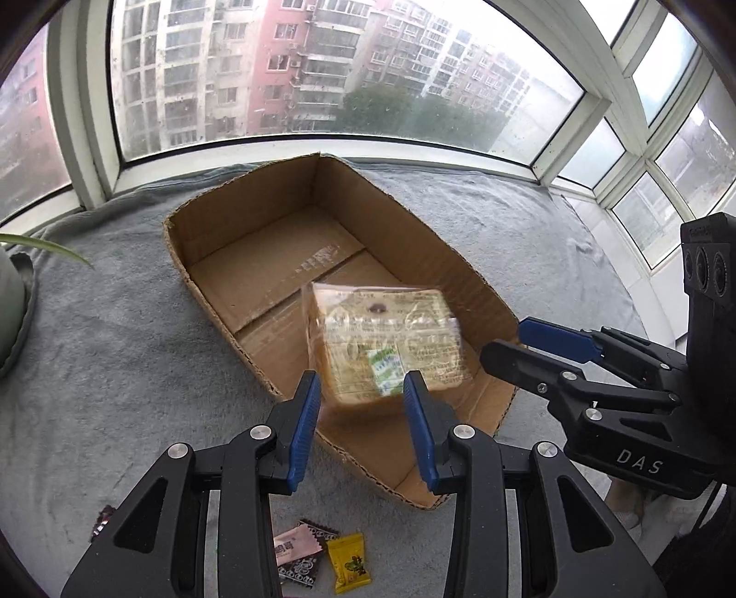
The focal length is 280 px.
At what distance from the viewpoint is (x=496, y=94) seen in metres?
0.346

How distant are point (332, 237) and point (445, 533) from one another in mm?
280

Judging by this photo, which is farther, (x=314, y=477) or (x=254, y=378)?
(x=254, y=378)

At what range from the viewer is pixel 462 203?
1.262 feet

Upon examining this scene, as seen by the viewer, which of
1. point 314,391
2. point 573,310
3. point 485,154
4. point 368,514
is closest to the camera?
point 314,391

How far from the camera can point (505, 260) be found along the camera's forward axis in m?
0.348

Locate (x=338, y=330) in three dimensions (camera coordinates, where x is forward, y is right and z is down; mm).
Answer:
(179, -15, 16)

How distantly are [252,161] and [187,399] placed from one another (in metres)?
0.262

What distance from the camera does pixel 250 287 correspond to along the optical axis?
0.702 feet

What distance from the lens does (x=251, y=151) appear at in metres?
0.286

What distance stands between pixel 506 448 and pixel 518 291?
30.4cm

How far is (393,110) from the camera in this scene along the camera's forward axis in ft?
1.098

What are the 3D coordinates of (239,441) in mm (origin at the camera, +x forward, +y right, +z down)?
(71, -36, 40)

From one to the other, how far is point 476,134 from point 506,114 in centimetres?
8.1

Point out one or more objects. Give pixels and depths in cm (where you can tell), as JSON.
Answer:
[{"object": "clear-wrapped bread pack", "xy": [384, 343]}, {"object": "open cardboard box", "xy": [221, 216], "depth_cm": 20.1}]

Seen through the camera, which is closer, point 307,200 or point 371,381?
point 371,381

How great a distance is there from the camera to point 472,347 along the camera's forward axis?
248 millimetres

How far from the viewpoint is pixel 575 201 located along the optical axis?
0.686 metres
